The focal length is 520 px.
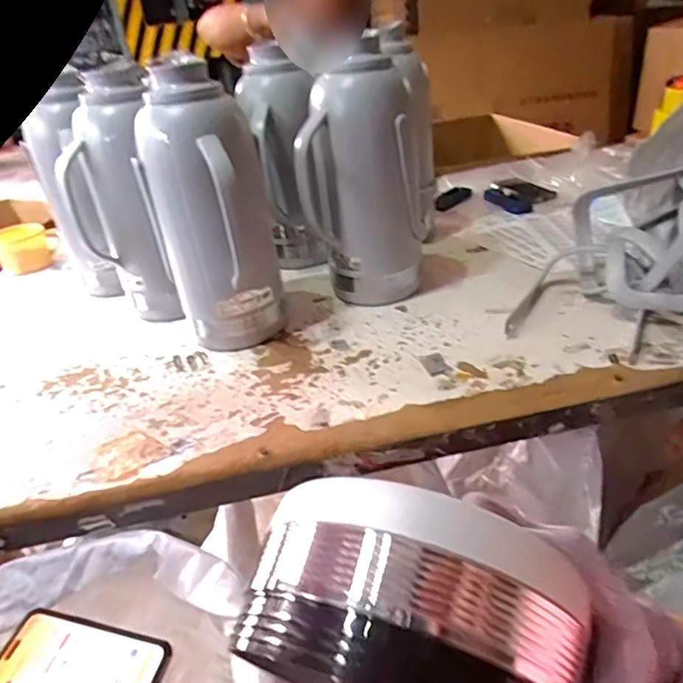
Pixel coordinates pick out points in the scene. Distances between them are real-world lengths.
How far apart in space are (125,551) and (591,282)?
0.750 m

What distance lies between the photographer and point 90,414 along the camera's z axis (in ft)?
2.261

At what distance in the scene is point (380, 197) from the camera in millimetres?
774

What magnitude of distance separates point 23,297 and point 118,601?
2.314 feet

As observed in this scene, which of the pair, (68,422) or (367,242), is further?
(367,242)

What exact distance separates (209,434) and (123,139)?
475mm

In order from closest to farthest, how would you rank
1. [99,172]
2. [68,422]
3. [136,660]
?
[136,660]
[68,422]
[99,172]

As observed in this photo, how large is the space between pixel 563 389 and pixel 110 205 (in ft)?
2.282

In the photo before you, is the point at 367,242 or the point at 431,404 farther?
the point at 367,242

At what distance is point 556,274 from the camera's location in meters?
0.891

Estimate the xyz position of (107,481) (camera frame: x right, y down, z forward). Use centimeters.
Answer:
(-25.8, 15.4, 57.6)

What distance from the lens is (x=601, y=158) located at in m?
1.271

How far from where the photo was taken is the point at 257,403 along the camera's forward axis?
2.209 ft

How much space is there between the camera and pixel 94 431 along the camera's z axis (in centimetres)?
65.6

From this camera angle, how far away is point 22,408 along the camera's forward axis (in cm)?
71.9

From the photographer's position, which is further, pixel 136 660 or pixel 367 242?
pixel 367 242

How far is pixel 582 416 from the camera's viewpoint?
0.630 m

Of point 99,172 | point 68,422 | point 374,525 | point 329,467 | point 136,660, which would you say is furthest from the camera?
point 99,172

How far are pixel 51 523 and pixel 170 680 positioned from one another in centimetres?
21.6

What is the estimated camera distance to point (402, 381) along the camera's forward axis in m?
0.673

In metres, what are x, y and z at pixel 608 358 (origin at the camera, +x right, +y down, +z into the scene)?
(0.344, 0.022, 0.675)

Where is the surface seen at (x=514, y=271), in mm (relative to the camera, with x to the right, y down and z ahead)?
(306, -123, 925)

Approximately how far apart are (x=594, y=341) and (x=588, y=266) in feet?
0.708
